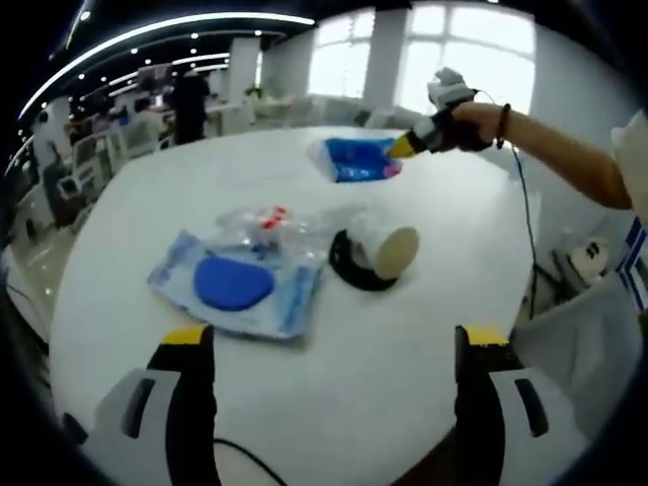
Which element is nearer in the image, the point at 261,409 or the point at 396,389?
the point at 261,409

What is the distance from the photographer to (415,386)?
16.4 cm

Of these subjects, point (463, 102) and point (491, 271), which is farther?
point (491, 271)

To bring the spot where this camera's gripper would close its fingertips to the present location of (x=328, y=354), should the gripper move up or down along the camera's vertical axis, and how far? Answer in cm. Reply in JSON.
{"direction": "down", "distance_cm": 6.4}

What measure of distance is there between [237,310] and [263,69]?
6.236 m

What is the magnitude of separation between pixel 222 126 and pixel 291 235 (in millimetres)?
3024

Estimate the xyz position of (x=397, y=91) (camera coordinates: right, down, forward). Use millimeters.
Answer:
(847, -1917, 2268)

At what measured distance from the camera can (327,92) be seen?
10.992 feet

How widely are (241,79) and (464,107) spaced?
5.672 meters

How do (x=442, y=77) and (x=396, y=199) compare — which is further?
(x=396, y=199)

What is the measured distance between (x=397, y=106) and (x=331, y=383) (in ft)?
9.975

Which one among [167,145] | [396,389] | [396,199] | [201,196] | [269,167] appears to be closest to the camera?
[396,389]

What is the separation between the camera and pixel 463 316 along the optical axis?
23.3 cm

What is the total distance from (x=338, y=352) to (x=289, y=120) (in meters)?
2.642

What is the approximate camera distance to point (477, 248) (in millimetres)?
359

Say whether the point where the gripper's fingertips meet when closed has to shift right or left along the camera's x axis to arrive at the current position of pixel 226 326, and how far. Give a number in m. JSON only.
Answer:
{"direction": "left", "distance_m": 0.103}

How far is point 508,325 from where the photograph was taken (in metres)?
0.216

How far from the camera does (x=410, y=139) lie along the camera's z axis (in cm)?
29.0

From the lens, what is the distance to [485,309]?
242mm

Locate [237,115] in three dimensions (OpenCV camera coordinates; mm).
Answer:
(-1334, -1696, 2446)

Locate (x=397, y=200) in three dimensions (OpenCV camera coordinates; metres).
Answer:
(0.145, -0.082, 0.467)

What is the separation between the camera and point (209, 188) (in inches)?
16.73

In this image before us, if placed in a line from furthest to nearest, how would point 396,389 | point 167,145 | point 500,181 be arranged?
point 167,145 > point 500,181 > point 396,389

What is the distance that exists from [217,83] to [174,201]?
5915 mm

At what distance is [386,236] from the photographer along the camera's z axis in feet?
0.762

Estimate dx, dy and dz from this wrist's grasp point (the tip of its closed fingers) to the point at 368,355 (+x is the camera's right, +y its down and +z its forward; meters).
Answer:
(0.038, 0.068, 0.067)

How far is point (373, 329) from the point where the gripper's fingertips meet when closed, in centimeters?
11.5
